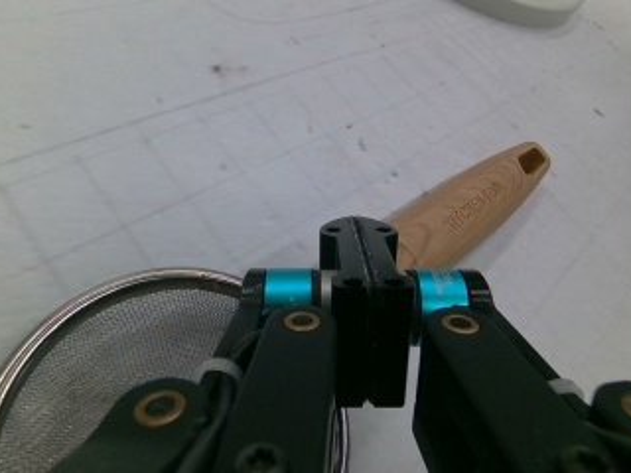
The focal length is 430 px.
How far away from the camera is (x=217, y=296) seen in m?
0.104

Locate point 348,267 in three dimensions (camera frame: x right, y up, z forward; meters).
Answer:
(0.005, -0.005, 0.072)

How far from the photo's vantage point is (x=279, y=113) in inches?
6.12

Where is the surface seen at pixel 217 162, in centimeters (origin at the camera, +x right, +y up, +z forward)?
(-3.1, 2.3, 13.6)

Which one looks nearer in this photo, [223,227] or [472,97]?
[223,227]

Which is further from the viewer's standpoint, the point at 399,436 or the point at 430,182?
the point at 430,182

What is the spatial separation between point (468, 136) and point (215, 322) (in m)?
0.143

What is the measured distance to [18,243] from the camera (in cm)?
10.3

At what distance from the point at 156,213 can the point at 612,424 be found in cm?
11.0

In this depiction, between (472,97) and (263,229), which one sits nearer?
(263,229)

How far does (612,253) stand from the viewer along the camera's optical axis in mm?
186

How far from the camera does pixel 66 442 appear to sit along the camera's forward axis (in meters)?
0.081

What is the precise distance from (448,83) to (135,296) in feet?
0.574

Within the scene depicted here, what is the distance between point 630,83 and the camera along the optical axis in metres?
0.284

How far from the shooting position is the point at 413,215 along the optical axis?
126 millimetres

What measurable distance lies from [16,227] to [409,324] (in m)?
0.097

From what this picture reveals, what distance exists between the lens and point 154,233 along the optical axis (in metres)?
0.117
